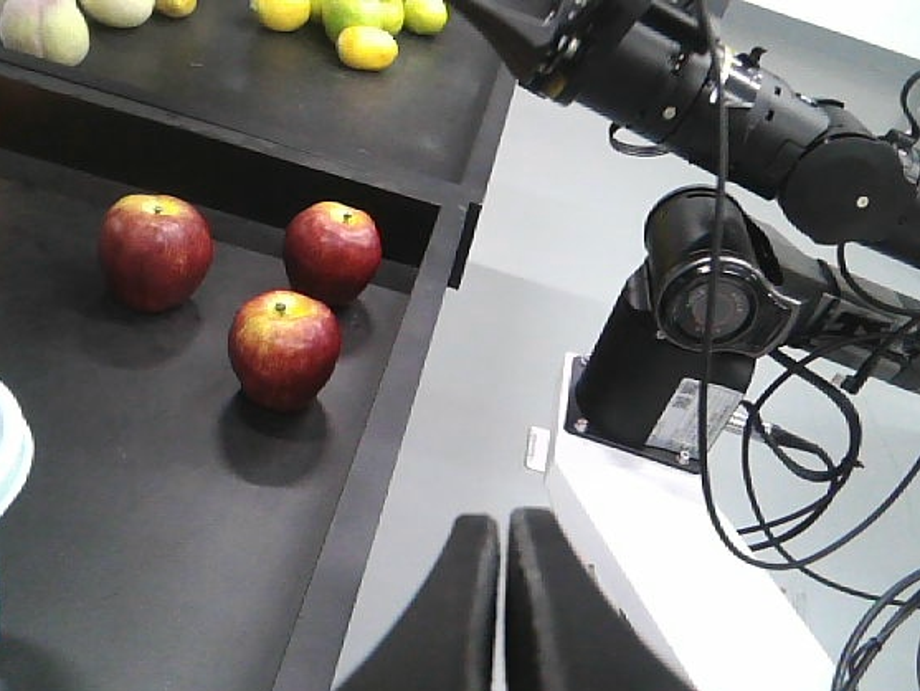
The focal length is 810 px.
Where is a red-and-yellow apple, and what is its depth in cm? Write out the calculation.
Location: (331, 255)
Edge pixels: (287, 231), (376, 271)
Size in pixels = √((376 − 287)² + (271 − 231)²) = 98 px
Real size ≈ 7.5 cm
Distance from the camera = focal length × real size ÷ size in pixels = 810 × 7.5 ÷ 98 = 62.0 cm
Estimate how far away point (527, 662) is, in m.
0.091
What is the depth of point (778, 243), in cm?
49.4
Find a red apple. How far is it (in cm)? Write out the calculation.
Location: (154, 247)
Edge pixels: (156, 195), (156, 311)
Size in pixels = 311 − 195 = 116 px
Real size ≈ 8.4 cm
Distance from the camera = focal length × real size ÷ size in pixels = 810 × 8.4 ÷ 116 = 58.7 cm
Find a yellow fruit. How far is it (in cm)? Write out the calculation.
Location: (367, 48)
Edge pixels: (337, 48), (397, 48)
Size in pixels = 397 − 337 = 60 px
Real size ≈ 7.6 cm
Distance from the camera = focal length × real size ÷ size in pixels = 810 × 7.6 ÷ 60 = 102.6 cm
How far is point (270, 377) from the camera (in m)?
0.543
